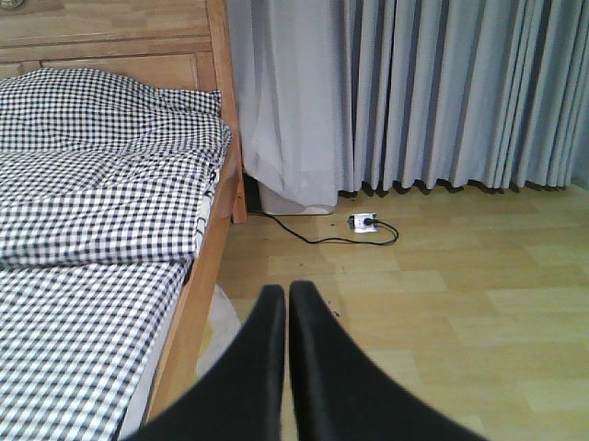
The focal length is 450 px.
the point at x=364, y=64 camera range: 189 centimeters
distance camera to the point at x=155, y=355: 77 centimeters
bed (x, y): x=92, y=230
